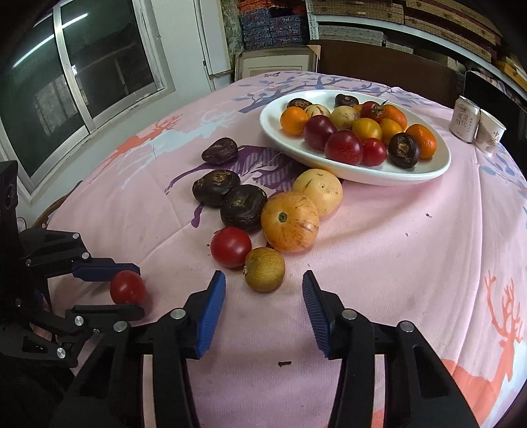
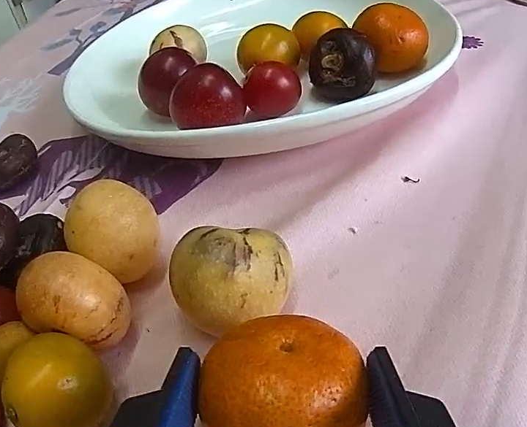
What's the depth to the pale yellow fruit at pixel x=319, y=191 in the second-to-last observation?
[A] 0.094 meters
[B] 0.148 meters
B
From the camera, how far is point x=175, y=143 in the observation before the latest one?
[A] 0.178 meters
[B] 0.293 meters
B
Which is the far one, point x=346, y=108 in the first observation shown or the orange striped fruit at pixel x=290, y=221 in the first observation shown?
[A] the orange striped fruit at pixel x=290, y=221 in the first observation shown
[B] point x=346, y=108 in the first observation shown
B
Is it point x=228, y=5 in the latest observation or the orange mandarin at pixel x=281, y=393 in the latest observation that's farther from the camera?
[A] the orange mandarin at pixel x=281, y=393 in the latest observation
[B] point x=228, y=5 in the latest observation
B
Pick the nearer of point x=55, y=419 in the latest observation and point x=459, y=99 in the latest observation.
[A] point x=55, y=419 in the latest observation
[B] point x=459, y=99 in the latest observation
A
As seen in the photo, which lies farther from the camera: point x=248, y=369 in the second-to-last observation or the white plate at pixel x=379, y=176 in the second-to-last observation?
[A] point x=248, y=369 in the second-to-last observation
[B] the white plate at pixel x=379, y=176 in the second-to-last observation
B
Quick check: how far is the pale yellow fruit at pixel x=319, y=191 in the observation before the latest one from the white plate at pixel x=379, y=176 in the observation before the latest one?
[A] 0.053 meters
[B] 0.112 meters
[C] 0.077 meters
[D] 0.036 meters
A
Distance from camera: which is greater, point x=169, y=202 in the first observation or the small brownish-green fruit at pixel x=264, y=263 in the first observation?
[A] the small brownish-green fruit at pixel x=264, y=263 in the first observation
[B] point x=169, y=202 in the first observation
B
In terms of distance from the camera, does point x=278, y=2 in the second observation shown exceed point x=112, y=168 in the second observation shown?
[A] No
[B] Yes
B
